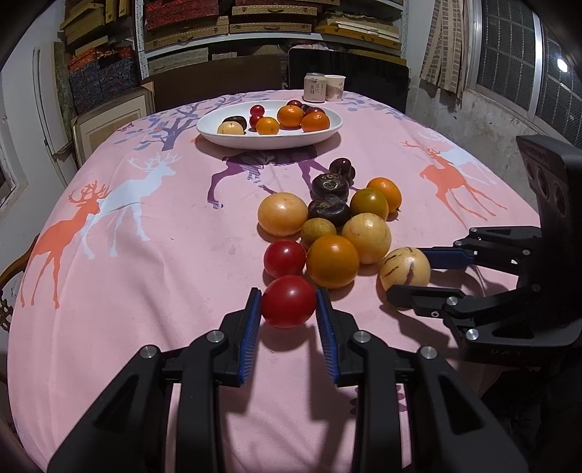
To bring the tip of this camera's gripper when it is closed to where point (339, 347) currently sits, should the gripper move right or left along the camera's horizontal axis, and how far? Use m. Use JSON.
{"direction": "right", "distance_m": 0.019}

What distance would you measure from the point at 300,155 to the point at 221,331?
11.01 inches

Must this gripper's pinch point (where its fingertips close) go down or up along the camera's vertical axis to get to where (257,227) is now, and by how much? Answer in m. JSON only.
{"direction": "up", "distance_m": 0.046}

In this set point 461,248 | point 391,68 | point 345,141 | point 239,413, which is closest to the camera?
point 239,413

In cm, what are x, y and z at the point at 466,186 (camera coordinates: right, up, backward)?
(30.3, 9.1, -28.0)

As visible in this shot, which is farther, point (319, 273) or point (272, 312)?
point (319, 273)

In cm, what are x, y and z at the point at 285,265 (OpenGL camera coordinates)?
(-0.1, -1.7, -15.1)

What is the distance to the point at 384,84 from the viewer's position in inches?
50.22

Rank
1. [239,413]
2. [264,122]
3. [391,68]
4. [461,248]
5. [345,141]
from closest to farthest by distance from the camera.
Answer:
[239,413], [461,248], [264,122], [345,141], [391,68]

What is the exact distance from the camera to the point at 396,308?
5.78 inches

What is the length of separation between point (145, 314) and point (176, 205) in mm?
132

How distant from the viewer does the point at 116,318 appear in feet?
0.426

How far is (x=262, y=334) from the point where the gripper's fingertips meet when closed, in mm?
31

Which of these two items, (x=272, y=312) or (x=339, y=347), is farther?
(x=272, y=312)

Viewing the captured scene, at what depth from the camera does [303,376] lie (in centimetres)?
11.4

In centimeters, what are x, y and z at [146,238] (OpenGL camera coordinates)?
(-13.4, 0.2, -18.3)

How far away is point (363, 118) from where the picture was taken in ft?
1.523

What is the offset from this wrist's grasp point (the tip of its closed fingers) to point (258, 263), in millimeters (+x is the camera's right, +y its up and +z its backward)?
(-23, 16, -47)

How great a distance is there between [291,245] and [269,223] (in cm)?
3.7

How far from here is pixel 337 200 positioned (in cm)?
20.1

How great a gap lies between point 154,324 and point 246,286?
7.6 cm

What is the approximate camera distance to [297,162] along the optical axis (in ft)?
0.962

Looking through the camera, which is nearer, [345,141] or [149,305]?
[149,305]

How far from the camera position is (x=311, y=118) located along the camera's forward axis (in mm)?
314

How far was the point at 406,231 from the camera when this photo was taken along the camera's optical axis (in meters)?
0.204

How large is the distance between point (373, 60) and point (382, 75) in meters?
0.151

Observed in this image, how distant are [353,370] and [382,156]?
0.332 metres
